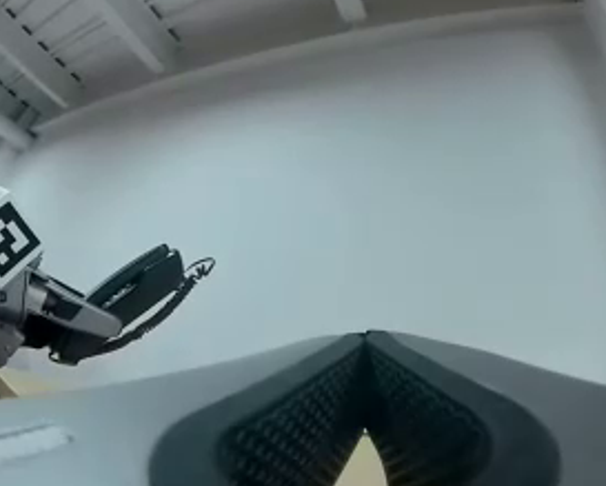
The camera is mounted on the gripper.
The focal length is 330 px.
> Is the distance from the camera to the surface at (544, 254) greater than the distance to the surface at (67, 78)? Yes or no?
No.
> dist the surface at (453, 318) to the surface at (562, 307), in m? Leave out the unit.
0.37
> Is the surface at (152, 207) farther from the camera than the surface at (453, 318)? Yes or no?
Yes.
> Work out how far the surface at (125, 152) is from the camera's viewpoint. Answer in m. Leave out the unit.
2.48
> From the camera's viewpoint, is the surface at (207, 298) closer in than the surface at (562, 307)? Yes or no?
No.
